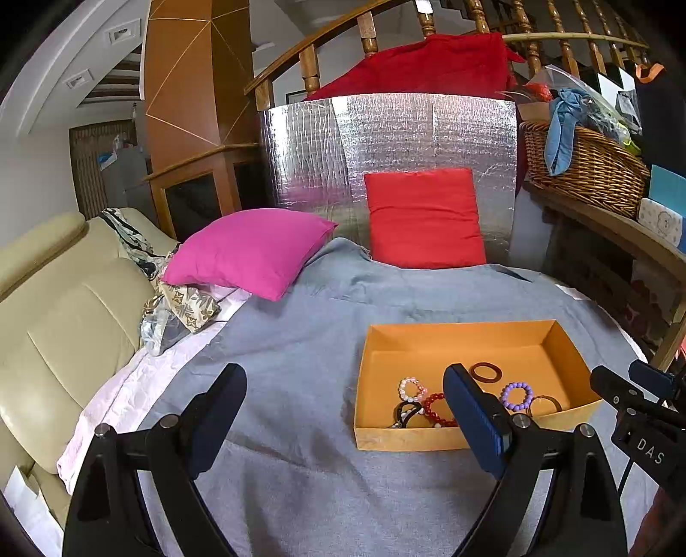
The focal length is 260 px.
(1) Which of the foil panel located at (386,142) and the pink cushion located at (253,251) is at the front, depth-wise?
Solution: The pink cushion
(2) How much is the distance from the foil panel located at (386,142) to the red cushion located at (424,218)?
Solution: 32.8 cm
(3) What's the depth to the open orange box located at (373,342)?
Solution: 45.2 cm
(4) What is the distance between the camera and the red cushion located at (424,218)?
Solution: 82.8 cm
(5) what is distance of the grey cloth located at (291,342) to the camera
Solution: 51.0 cm
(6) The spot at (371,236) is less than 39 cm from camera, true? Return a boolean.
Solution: False
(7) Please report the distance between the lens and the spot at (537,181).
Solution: 61.8 cm
